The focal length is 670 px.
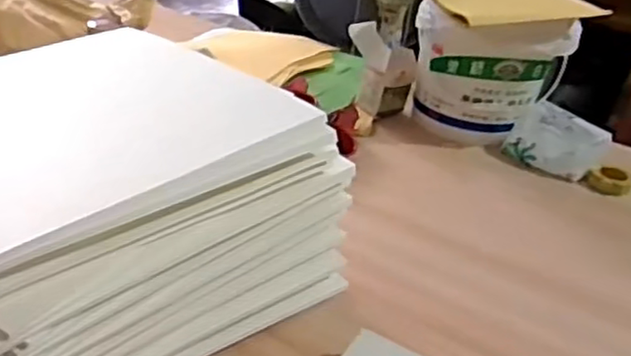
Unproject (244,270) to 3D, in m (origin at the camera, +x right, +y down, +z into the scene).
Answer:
(-0.085, 0.108, 0.774)

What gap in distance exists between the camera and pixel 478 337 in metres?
0.966

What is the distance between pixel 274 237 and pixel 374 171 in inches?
18.27

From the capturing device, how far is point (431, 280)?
1.048 m

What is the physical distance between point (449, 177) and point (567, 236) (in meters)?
0.218

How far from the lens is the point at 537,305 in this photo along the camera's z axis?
103.1 centimetres

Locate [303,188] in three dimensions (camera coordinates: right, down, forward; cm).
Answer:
(-1.8, 1.4, 82.6)

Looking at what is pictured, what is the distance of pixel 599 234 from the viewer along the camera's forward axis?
116.1 cm

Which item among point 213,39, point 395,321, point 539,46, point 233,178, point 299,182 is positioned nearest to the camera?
point 233,178

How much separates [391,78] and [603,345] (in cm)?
60.7

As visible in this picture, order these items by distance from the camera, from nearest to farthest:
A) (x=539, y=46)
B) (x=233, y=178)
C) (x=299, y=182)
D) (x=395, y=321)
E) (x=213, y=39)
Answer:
(x=233, y=178) < (x=299, y=182) < (x=395, y=321) < (x=539, y=46) < (x=213, y=39)

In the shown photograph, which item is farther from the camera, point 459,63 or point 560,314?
point 459,63

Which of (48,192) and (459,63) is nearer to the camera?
(48,192)

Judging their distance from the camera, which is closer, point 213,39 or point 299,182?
point 299,182

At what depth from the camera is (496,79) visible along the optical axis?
1.261 meters

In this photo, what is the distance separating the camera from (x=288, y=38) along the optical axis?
5.218ft

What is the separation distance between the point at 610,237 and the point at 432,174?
294 millimetres

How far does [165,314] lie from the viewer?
2.279ft

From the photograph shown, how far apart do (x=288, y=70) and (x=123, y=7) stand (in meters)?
0.375

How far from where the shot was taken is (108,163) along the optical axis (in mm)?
804

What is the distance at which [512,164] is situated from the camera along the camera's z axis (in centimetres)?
129.1

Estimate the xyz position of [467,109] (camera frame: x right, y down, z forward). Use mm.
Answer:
(265, -121, 1285)

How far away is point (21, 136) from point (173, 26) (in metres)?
1.057
